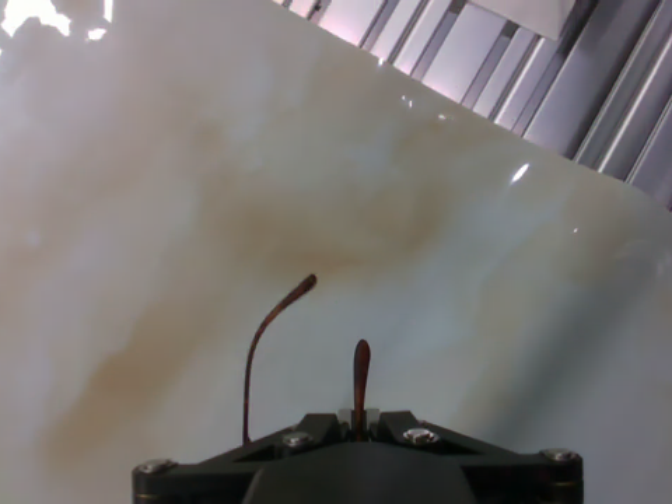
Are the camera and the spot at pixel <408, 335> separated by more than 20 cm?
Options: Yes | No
Yes
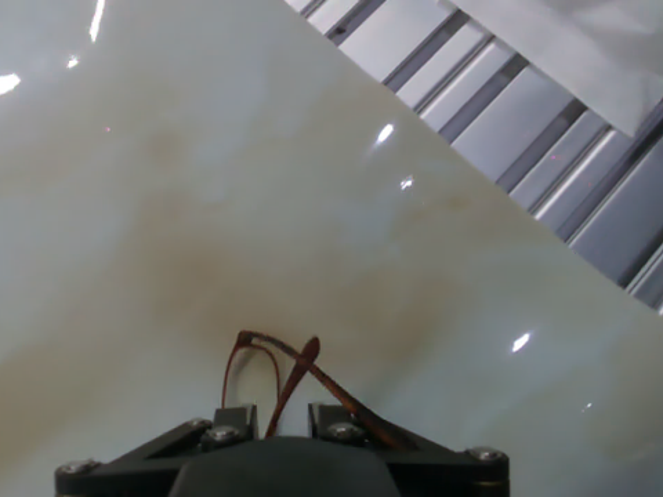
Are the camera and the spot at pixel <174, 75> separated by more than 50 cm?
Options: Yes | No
No
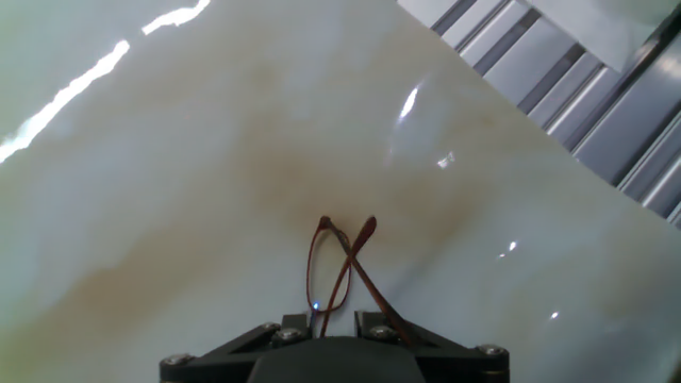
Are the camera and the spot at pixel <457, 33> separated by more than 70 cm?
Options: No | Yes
No
